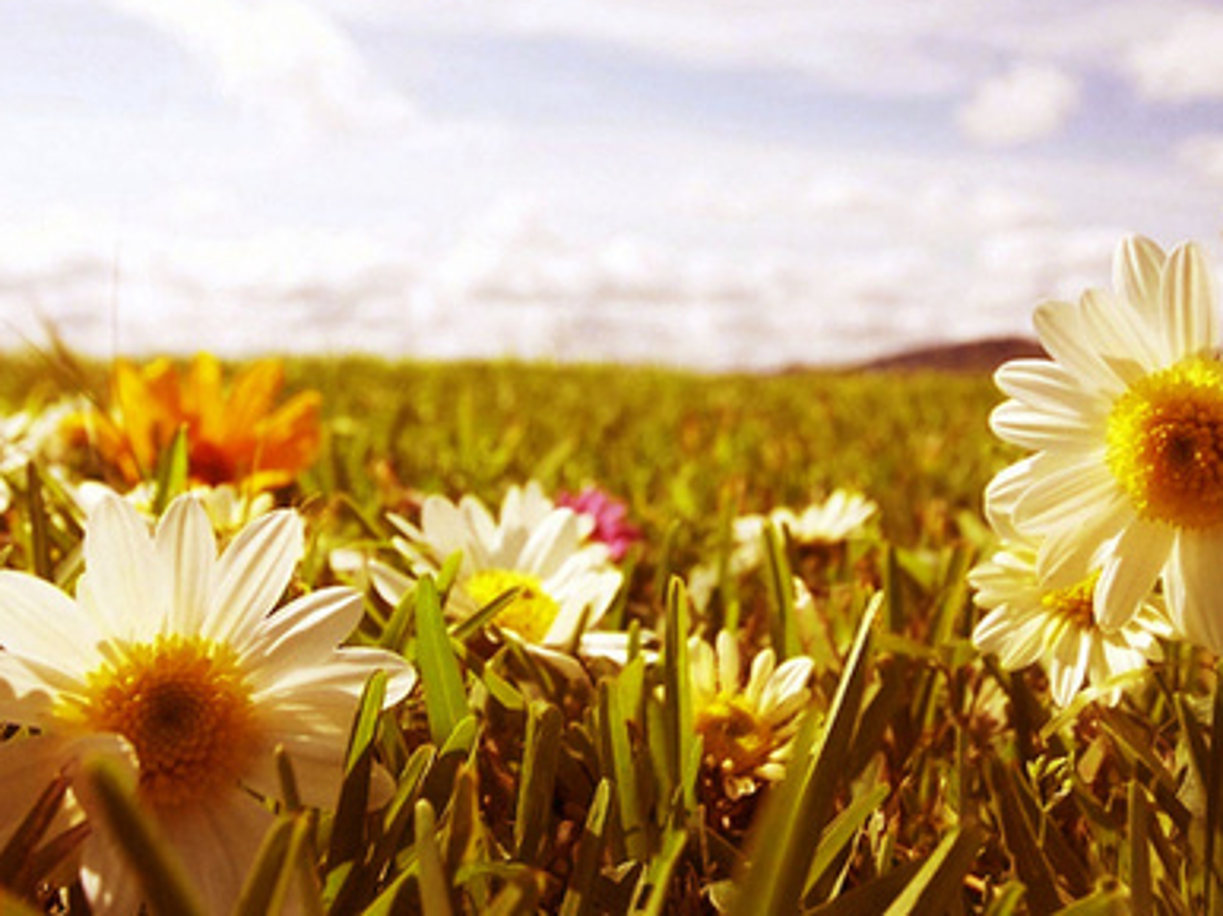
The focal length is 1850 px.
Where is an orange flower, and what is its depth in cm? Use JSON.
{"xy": [210, 423], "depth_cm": 32.8}
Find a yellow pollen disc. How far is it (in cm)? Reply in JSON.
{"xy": [175, 714], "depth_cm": 15.6}
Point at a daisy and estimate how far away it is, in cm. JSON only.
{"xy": [1192, 451], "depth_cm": 17.0}
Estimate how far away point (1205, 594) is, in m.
0.172
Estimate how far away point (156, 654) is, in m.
0.160
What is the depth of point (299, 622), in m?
0.162
